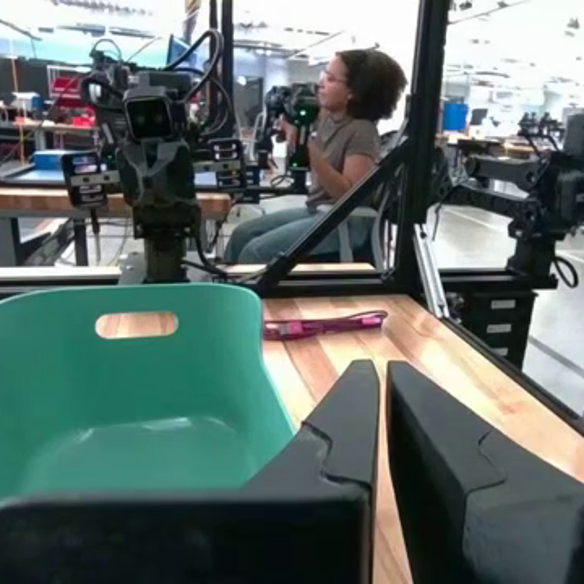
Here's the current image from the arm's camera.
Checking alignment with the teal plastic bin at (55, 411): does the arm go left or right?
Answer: Left
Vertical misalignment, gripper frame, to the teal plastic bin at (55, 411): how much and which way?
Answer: Down 16.6 centimetres
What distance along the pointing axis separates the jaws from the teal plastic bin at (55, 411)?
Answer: Roughly 25.1 centimetres
